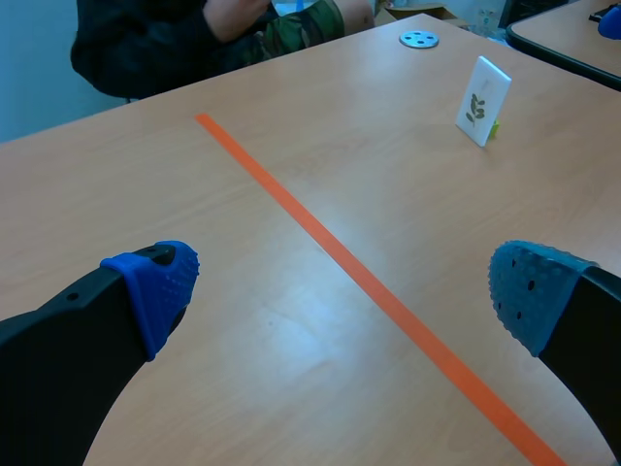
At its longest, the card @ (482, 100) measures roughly 9.0 centimetres.
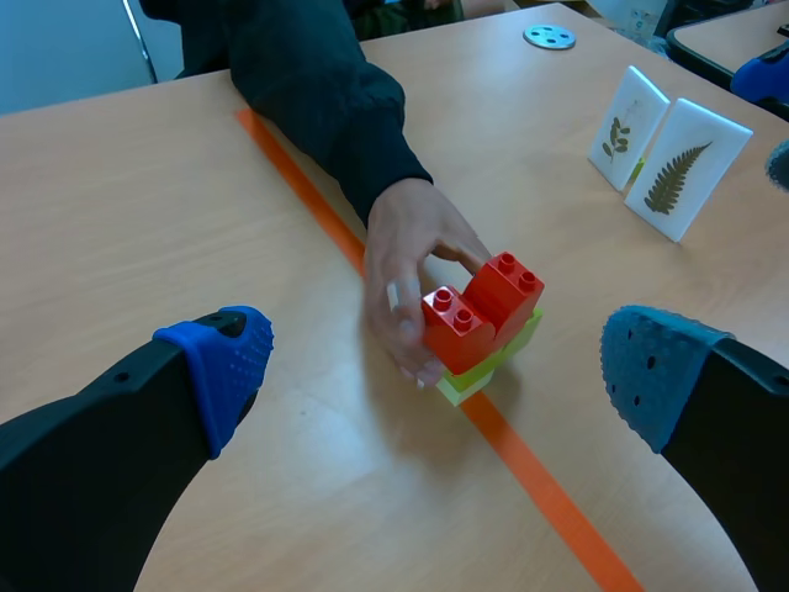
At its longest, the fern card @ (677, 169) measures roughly 10.3 centimetres.
